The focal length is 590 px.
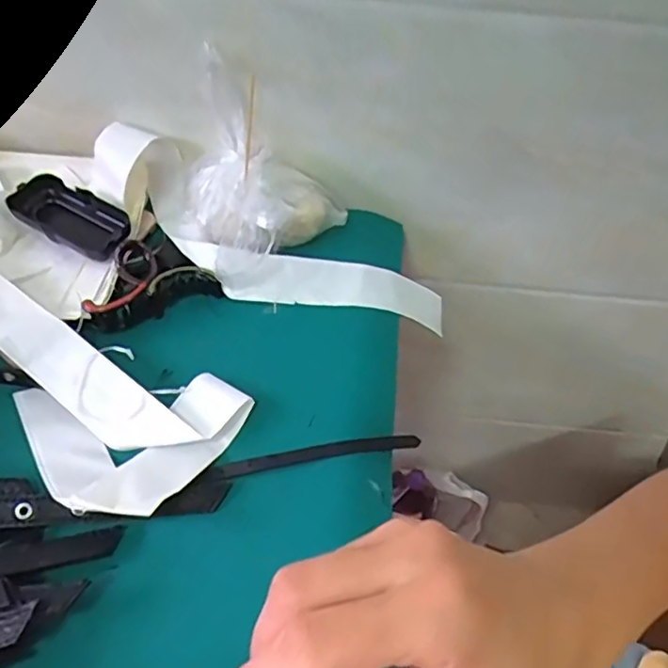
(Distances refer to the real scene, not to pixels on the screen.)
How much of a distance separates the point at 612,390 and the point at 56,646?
2.571 feet

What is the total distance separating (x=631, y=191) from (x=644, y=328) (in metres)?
0.245

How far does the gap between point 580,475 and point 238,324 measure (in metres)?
0.828

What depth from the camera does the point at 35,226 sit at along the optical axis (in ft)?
1.710

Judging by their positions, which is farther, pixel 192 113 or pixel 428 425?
pixel 428 425

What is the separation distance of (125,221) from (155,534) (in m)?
0.278

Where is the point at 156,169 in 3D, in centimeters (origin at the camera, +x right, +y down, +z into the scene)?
(-17.7, -16.4, 58.5)

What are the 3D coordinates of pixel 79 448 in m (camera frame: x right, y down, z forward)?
(-0.184, 0.083, 0.424)

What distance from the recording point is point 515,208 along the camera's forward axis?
58.3cm

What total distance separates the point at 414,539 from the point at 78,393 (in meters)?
0.323

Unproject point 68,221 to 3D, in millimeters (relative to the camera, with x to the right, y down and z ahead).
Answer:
(-249, -105, 549)

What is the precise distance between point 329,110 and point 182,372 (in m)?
0.273

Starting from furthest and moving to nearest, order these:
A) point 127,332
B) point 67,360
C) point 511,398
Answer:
point 511,398 > point 127,332 > point 67,360

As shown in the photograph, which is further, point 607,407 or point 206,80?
point 607,407

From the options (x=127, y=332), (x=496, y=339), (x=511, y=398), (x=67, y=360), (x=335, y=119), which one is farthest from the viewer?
(x=511, y=398)

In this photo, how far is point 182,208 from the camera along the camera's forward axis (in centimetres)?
53.8

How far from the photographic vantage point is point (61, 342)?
44.7cm

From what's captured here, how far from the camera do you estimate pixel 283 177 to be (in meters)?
0.530

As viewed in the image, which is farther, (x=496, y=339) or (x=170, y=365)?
(x=496, y=339)

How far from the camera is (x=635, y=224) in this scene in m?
0.616

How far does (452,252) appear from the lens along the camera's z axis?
0.657m

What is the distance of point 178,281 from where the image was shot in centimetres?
50.0

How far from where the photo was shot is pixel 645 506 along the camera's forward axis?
305 millimetres
